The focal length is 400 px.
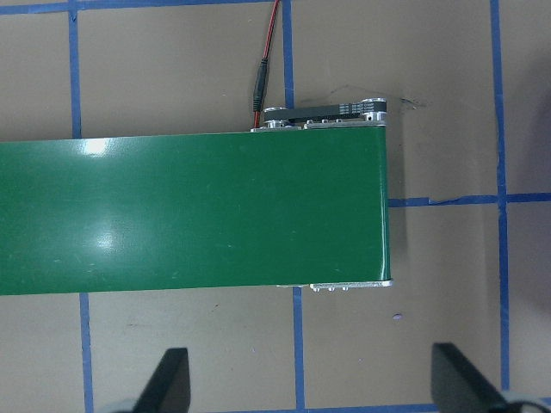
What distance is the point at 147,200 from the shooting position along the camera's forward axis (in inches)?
15.06

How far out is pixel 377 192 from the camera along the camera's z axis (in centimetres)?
38.4

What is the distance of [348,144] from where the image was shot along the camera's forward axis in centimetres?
38.2

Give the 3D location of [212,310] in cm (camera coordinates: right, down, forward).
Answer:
(-7.8, 12.1, 45.4)

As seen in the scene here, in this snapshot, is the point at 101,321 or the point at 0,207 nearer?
the point at 0,207

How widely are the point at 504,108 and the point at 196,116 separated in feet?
1.143

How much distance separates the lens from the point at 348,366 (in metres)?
0.457

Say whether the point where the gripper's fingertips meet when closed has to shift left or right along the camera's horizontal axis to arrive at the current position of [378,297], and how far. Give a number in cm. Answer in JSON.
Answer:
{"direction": "right", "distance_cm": 10.1}

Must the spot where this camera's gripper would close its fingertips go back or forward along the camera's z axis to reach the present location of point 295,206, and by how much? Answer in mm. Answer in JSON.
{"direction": "forward", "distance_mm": 224}

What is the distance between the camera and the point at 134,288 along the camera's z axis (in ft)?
1.252

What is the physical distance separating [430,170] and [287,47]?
0.213m

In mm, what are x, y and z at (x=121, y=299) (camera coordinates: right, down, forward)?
(-181, 109, 453)

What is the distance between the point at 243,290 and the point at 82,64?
0.313 meters

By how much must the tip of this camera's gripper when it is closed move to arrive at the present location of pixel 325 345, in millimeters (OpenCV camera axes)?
(41, 102, 296)

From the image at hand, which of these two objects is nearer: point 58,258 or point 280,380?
point 58,258

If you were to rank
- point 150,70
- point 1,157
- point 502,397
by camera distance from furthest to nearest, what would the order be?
point 150,70
point 1,157
point 502,397

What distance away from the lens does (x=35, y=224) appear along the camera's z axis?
15.01 inches

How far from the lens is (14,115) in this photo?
17.55 inches

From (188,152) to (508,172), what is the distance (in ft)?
1.164

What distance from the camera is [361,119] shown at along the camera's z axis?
15.57 inches

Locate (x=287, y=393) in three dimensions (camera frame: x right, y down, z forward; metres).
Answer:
(0.008, 0.218, 0.457)

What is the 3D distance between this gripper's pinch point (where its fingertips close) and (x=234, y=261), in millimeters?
230

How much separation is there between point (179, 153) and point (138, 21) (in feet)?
0.586

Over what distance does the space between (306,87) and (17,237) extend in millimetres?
333

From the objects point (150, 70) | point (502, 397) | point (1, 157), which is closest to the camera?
point (502, 397)

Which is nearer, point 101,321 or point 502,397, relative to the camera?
point 502,397

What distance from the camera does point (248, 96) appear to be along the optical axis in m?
0.447
